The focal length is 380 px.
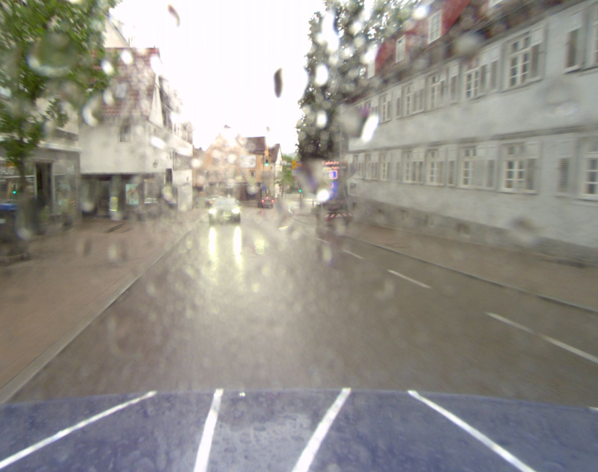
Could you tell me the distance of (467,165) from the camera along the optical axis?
14.2m

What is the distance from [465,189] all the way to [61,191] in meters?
16.1

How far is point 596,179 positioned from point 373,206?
11609 millimetres

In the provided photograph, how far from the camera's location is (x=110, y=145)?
1831 centimetres

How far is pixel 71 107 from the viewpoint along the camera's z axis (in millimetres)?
6951

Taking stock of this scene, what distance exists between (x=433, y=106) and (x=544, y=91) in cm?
532

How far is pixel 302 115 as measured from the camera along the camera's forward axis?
31.1 metres

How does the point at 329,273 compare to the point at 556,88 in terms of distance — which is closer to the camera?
the point at 329,273

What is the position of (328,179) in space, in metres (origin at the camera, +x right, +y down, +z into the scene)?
(1.40, -3.10, 21.02)

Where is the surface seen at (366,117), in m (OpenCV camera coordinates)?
(3.58, -6.66, 21.71)

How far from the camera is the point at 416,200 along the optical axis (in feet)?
56.1

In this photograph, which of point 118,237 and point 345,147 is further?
point 345,147

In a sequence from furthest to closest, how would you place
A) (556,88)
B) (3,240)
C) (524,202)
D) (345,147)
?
1. (345,147)
2. (524,202)
3. (556,88)
4. (3,240)

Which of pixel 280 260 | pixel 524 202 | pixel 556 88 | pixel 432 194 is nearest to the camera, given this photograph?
pixel 280 260

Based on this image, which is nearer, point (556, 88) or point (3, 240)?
point (3, 240)

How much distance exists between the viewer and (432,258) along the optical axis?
11.1 meters

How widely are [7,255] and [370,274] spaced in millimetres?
7995

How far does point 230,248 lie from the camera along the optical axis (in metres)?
11.7

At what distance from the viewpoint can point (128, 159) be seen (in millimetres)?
18610

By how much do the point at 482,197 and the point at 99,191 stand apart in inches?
788

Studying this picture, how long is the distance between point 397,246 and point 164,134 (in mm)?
17648

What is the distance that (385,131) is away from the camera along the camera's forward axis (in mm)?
19403

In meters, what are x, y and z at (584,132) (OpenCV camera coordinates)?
(6.20, -2.39, 9.81)
